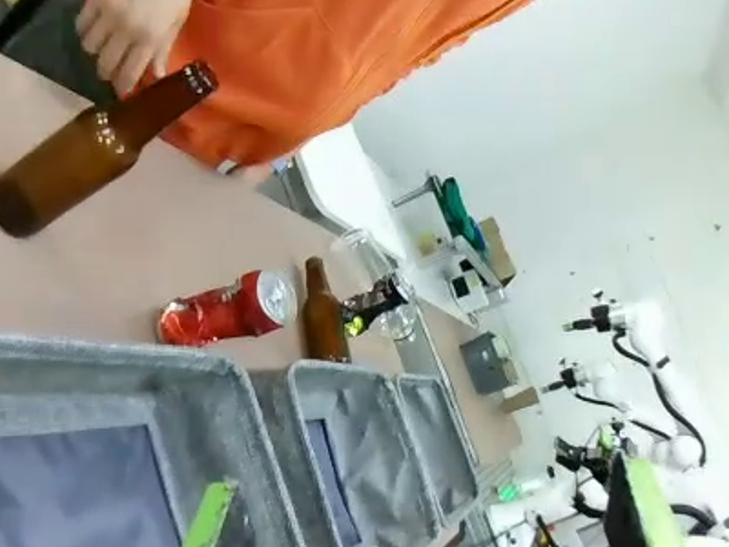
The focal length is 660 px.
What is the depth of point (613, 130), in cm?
329.9
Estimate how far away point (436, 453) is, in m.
1.088
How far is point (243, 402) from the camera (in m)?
0.495
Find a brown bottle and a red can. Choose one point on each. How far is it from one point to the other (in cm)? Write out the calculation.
Brown bottle: at (97, 148), depth ≈ 42.1 cm
Red can: at (254, 307), depth ≈ 53.5 cm
Difference across the image ≈ 14.4 cm
Depth difference = 53.5 - 42.1 = 11.4 cm
Distance = √(difference across the image² + depth difference²) = √(14.4² + 11.4²) = 18.4 cm
